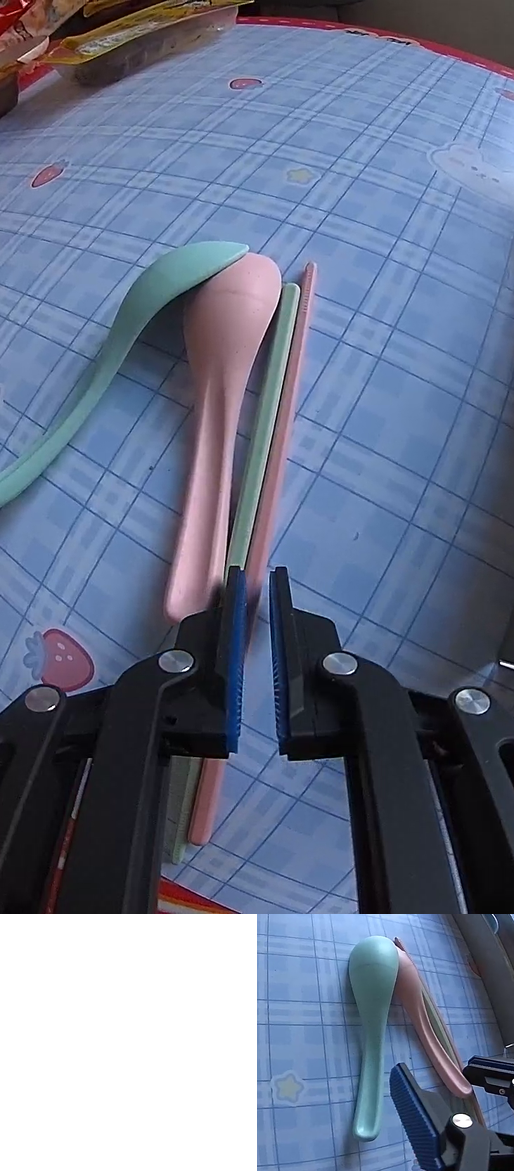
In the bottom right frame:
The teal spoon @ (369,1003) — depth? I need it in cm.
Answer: About 17.3 cm.
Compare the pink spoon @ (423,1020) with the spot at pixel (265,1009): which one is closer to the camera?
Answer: The spot at pixel (265,1009).
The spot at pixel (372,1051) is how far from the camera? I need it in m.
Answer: About 0.173 m.
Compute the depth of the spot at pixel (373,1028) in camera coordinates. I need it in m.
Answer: About 0.174 m.
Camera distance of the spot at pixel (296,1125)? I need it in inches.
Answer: About 5.7 in.
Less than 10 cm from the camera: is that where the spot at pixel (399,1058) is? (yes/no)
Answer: No.
